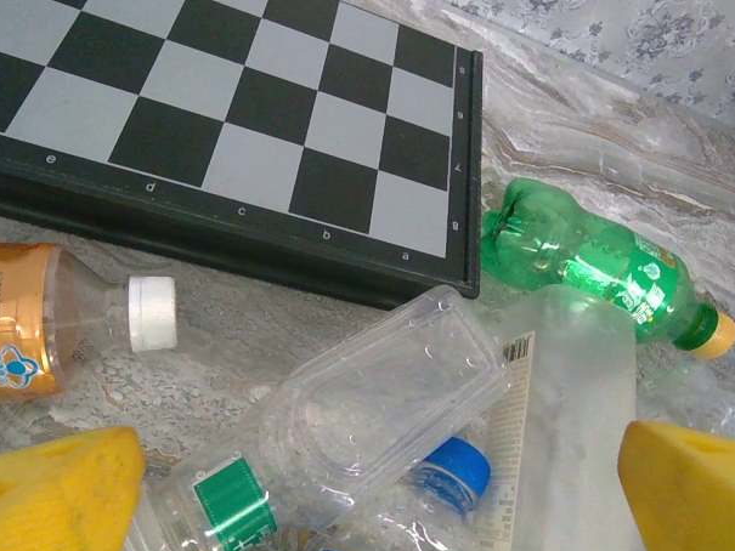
The green bottle at (x=591, y=266) is how far from the camera (m)? Format: JSON

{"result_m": 0.251}

Which is closer: the chessboard at (x=219, y=102), the orange-labelled bottle at (x=13, y=321)? Format: JSON

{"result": "orange-labelled bottle"}

Taking depth into account, what's the distance between the spot at (x=663, y=220) and the orange-labelled bottle at (x=13, y=321) (m)? Format: JSON

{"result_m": 0.414}

Guess how far the spot at (x=68, y=216) is from the lens. In m, please. Format: JSON

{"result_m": 0.217}

Depth to the spot at (x=205, y=432), please. In m, please. Format: JSON

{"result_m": 0.210}

The spot at (x=663, y=220) and the spot at (x=468, y=85): which one is nearer to the camera? Format: JSON

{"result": "spot at (x=468, y=85)"}

What is the direct line distance between the chessboard at (x=219, y=102) and the green bottle at (x=591, y=266) (m)? Format: JSON

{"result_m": 0.209}

